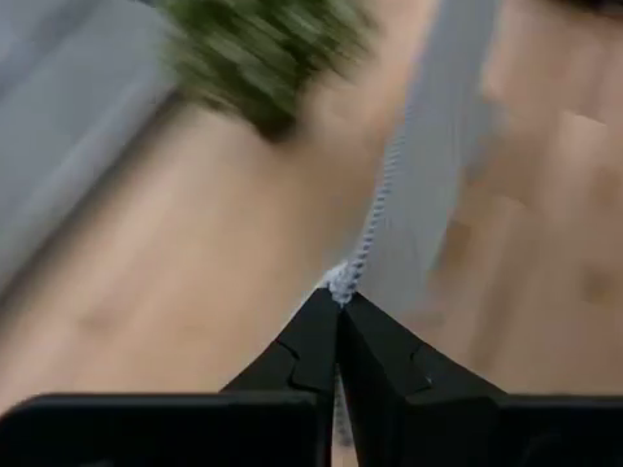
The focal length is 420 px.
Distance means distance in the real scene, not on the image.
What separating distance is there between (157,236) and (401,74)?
1.109ft

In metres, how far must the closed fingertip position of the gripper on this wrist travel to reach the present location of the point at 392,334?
0.03

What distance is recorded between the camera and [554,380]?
0.36m

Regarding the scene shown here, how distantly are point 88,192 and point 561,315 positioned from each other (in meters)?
0.48

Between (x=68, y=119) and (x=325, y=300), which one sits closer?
(x=325, y=300)

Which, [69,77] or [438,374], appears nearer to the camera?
[438,374]

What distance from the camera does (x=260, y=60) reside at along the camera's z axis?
12.11 inches

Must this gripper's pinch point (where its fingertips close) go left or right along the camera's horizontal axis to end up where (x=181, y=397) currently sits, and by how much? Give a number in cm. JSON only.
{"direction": "left", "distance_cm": 1.9}

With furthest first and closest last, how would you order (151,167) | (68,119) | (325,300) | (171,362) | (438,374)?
(68,119) > (151,167) > (171,362) > (325,300) > (438,374)

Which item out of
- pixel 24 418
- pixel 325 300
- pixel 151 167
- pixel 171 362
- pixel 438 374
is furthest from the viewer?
pixel 151 167

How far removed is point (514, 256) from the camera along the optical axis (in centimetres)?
40.8

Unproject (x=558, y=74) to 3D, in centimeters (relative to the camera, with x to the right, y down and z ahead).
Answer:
(29.9, -19.2, 51.0)

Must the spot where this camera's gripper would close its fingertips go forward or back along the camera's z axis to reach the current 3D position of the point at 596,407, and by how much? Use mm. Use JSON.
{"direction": "back", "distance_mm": 74}

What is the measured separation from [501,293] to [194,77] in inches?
12.95

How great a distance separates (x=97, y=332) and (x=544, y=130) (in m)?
0.51

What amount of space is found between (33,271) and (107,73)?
159.0 cm

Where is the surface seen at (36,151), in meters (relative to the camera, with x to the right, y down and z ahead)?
(-1.036, -0.311, 1.558)

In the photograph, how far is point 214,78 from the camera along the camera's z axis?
0.32 meters

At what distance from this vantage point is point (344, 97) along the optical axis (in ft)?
1.60

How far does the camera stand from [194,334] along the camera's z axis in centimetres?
36.8

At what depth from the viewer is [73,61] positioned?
174.7 cm

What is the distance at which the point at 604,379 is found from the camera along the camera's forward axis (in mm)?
361

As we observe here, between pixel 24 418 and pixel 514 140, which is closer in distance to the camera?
pixel 24 418

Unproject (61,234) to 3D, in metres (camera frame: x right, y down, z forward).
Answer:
(-0.245, 0.001, 0.405)

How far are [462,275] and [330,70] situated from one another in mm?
222

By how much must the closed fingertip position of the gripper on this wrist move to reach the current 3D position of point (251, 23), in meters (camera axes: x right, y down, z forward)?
(-0.051, -0.168, 0.187)

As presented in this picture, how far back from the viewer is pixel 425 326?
0.38 metres
